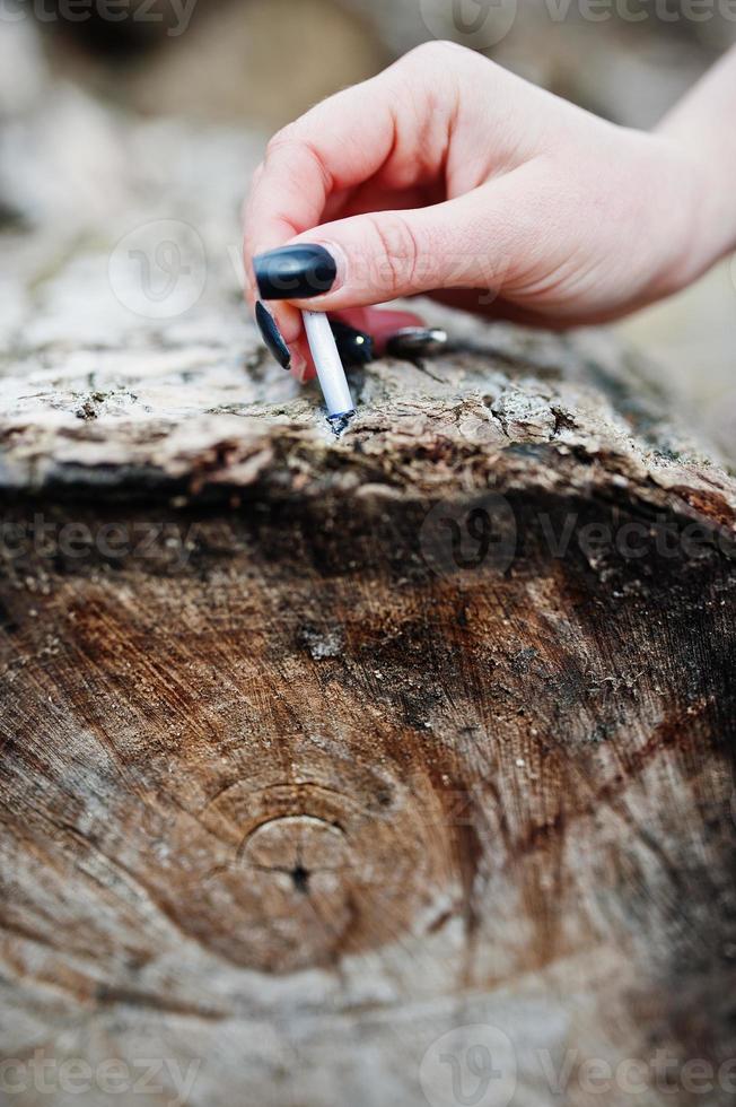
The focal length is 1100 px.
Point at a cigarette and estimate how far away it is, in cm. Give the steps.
Location: (329, 368)
Edge pixels: (313, 312), (343, 428)
Size in the image = sqrt((343 - 313)**2 + (428 - 312)**2) = 120 px
Physical size ~ 2.9 cm
Depth = focal length * physical size / size in the image = 1100 * 2.9 / 120 = 26.6 cm
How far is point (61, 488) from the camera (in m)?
0.231
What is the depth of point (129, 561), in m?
0.240
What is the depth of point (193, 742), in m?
0.269
